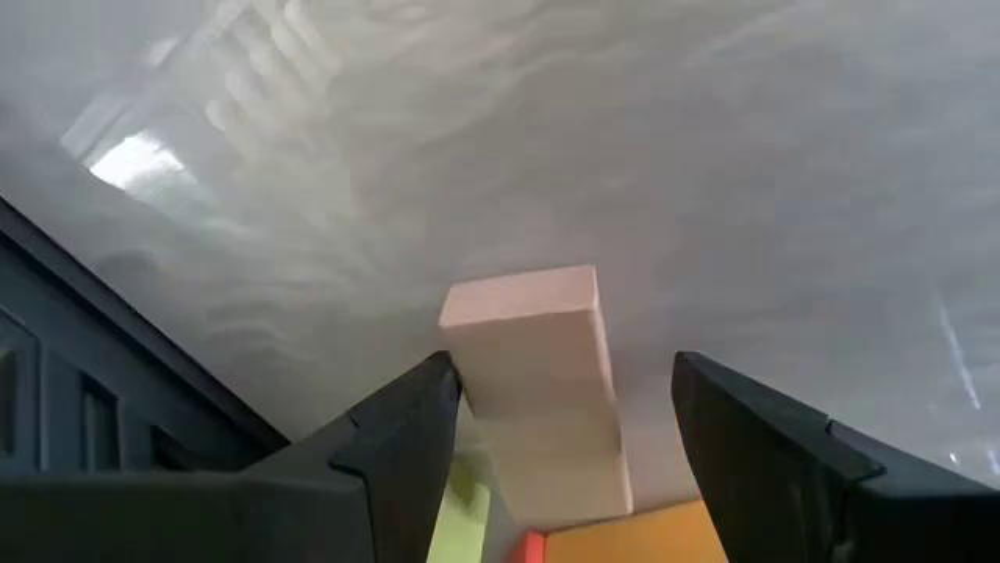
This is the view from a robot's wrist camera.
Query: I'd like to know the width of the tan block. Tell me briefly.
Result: Looks like 0.030 m.
